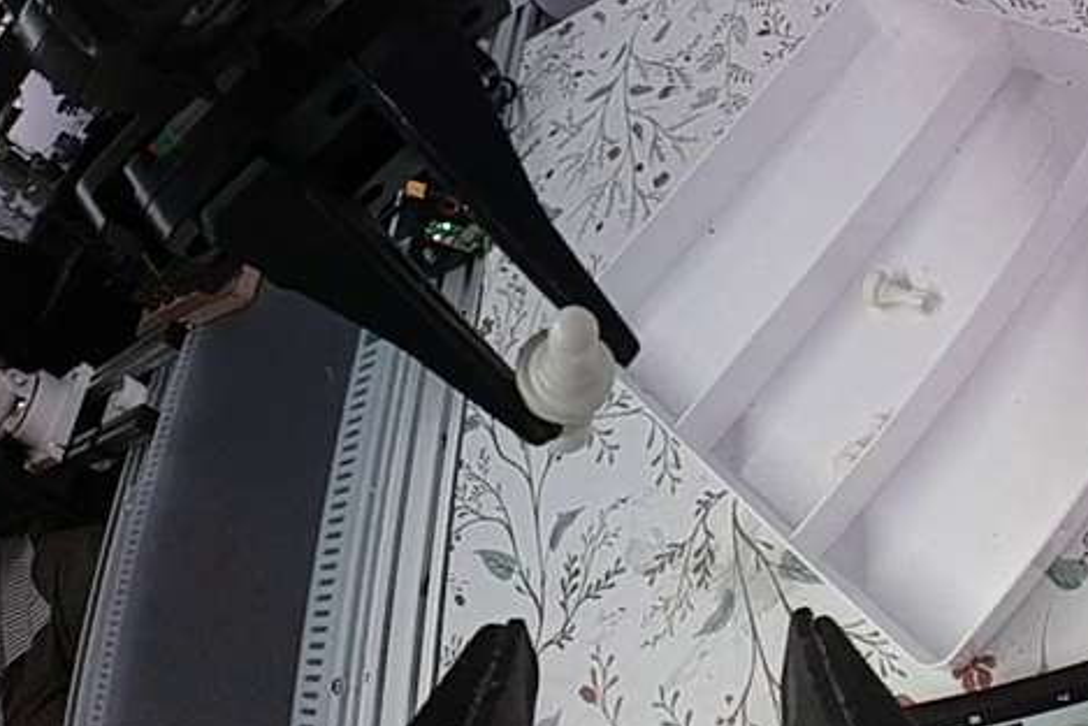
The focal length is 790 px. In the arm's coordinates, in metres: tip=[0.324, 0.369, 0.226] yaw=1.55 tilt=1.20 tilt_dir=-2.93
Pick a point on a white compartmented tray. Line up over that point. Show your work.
White compartmented tray: pixel (1075, 186)
Spot straight below the gripper: (955, 716)
Error right in the picture ≈ 0.100 m
Error up in the picture ≈ 0.197 m
Picture right, in the arm's axes = (cos(yaw), sin(yaw)) = (cos(1.55), sin(1.55)) = (0.021, 1.000)
Picture up, in the arm's axes = (-sin(yaw), cos(yaw)) = (-1.000, 0.021)
Move = error right × picture right + error up × picture up = 0.100 × (0.021, 1.000) + 0.197 × (-1.000, 0.021) = (-0.195, 0.104) m
New position = tip + move = (0.324, 0.369) + (-0.195, 0.104) = (0.129, 0.473) m
Distance to move = √((-0.195)² + 0.104²) = 0.221 m
Lined up before the move (within 0.02 m)? 0.221 ≥ 0.02, so no
